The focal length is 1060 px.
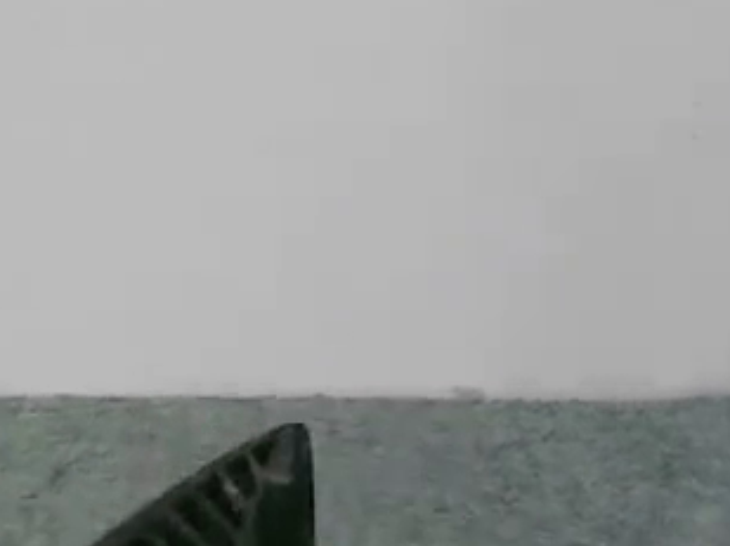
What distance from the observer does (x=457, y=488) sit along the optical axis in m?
0.43

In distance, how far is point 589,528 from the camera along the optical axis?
1.320 ft

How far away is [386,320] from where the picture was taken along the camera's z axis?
18.00 inches

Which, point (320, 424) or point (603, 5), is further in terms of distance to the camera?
point (320, 424)

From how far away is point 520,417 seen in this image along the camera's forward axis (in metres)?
0.46

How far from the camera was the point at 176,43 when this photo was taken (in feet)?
1.34

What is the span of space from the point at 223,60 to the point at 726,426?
25.4cm

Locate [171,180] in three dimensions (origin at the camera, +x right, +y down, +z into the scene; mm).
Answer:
(-79, -38, 439)

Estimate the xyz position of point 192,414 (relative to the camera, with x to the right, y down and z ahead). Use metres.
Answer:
(-0.077, 0.063, 0.483)

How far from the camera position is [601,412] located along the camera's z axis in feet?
1.50

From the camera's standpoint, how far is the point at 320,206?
0.43m

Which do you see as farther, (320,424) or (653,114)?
(320,424)

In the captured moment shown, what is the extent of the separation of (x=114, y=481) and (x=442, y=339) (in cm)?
14.9

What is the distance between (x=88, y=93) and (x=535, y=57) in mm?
176

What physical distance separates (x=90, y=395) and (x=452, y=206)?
0.20 metres

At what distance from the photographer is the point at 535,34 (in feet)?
1.25

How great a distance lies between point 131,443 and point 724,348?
256mm

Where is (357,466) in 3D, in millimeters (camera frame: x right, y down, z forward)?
(-3, 80, 445)

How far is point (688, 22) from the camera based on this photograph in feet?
1.21
